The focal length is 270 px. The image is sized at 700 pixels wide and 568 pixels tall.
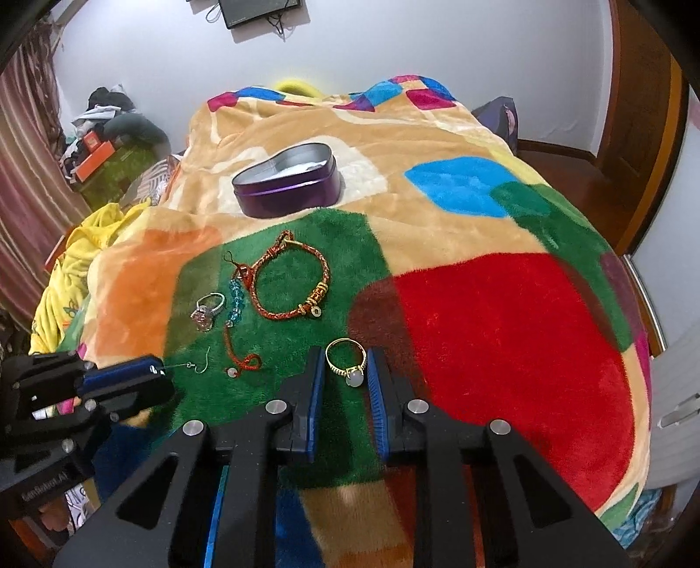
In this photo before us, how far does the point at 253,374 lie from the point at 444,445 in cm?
9.7

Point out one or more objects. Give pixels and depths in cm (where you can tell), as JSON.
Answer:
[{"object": "braided red-gold bracelet", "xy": [290, 277]}, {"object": "pink stone", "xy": [208, 313], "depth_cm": 16.1}, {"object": "blue bead strand", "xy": [236, 303]}, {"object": "pale stone", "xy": [355, 379], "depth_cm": 11.5}, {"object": "thin red cord", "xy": [228, 343]}, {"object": "striped curtain", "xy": [22, 196]}]

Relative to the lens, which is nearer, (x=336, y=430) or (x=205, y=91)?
(x=336, y=430)

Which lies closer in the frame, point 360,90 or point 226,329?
point 226,329

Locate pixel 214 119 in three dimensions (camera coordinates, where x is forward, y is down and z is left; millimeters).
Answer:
(546, -444, 331)

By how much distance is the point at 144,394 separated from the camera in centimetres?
10.2

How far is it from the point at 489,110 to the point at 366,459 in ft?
5.030

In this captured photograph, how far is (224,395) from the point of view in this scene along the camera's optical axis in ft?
0.391

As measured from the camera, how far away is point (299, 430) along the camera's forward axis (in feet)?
0.229

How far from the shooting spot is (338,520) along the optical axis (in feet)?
0.259

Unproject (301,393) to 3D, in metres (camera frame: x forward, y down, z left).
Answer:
(0.086, 0.035, 0.013)

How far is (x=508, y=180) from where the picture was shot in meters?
0.195

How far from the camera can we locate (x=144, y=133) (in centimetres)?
115.6

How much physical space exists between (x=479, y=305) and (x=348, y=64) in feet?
4.896

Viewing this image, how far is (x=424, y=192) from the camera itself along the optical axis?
0.641 feet

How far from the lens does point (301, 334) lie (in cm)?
13.8

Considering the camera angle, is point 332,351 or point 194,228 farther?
point 194,228

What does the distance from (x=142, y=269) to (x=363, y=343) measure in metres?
0.182
